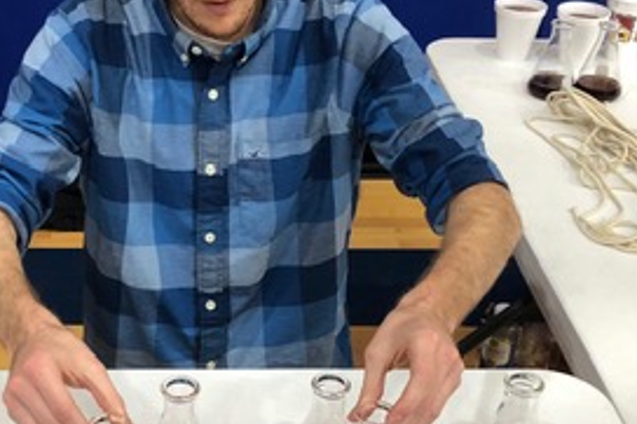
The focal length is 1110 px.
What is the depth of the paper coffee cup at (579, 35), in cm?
209.6
